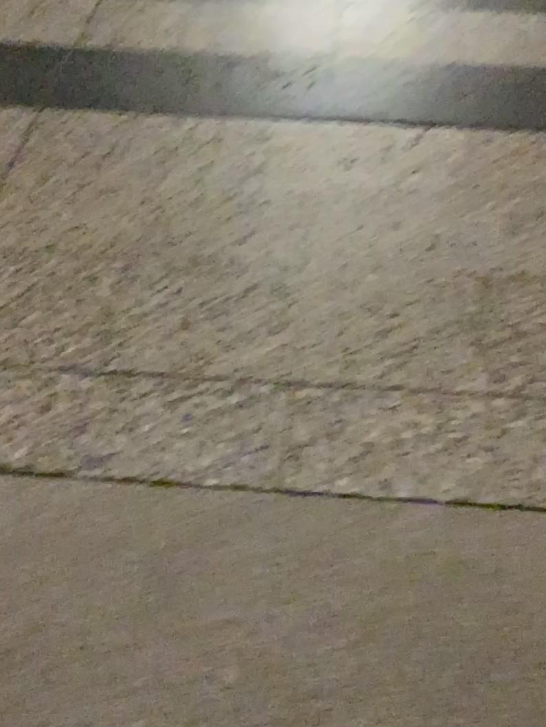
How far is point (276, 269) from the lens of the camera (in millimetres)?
1263

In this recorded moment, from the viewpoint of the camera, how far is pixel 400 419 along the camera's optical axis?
1.06 meters

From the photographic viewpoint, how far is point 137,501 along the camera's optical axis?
979 millimetres

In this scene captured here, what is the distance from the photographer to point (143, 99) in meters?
1.60

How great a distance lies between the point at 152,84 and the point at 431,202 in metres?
0.51

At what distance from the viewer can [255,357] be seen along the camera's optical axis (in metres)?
1.14

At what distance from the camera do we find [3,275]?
126cm

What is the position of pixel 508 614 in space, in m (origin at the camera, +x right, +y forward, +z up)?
(0.19, 0.89, -0.21)

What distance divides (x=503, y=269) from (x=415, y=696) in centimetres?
59

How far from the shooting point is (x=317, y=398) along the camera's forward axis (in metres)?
1.09

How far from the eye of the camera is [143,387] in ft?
3.63

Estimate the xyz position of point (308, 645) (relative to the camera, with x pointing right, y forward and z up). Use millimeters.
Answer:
(28, 876, -225)

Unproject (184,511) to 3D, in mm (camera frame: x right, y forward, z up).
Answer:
(-79, 975, -131)

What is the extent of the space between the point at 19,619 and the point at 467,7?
1370mm

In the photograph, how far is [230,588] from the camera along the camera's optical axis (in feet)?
2.99
